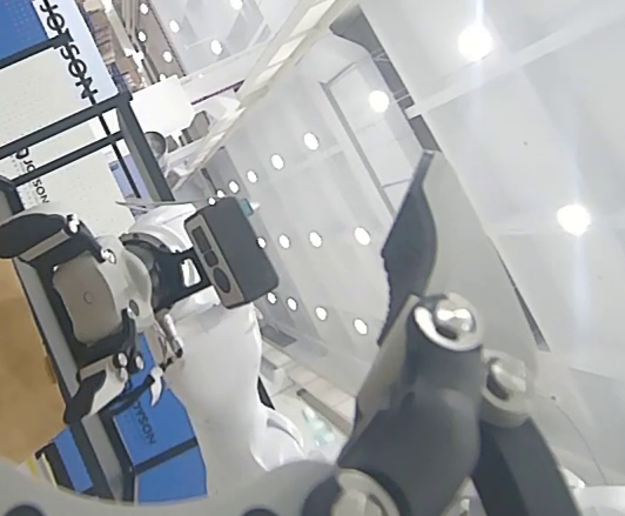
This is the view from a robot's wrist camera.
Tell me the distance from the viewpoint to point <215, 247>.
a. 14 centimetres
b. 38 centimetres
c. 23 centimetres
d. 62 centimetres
b. 38 centimetres
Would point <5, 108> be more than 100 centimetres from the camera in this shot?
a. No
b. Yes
b. Yes
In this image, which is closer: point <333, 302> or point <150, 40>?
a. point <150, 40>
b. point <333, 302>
a. point <150, 40>
